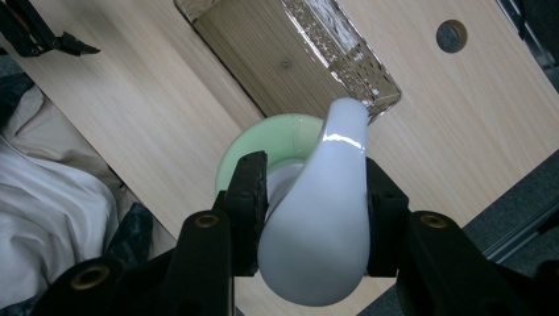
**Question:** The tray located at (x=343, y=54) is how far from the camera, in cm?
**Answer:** 41.2 centimetres

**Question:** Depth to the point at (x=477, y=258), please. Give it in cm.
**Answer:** 6.0 centimetres

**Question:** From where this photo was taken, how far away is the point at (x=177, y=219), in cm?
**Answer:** 42.4 centimetres

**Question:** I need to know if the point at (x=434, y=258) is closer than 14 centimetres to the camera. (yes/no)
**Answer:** yes

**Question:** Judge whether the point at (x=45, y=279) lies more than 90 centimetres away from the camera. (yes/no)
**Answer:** no

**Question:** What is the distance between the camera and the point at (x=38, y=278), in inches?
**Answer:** 15.0 inches

